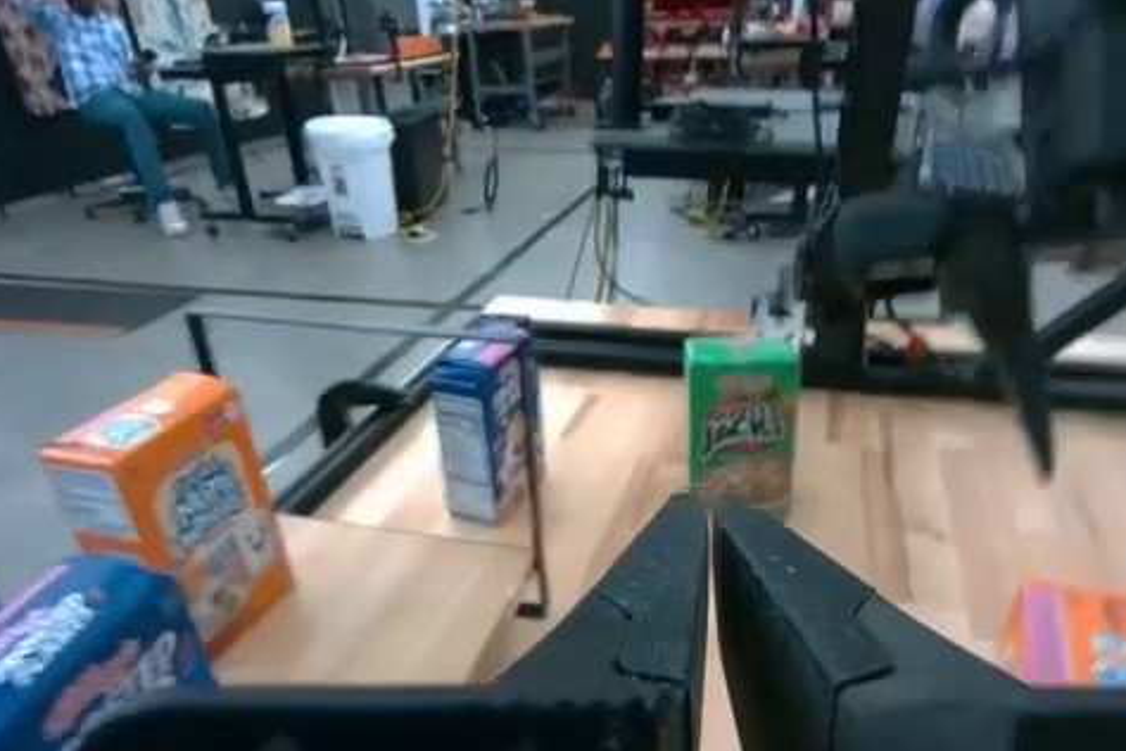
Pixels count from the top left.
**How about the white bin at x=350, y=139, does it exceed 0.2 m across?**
Yes

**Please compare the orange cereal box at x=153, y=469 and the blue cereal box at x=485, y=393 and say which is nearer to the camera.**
The orange cereal box

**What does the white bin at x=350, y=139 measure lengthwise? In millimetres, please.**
About 607 mm

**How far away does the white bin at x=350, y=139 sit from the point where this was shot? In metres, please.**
About 3.910 m

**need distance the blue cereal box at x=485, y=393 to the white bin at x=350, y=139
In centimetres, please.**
About 389.7 cm

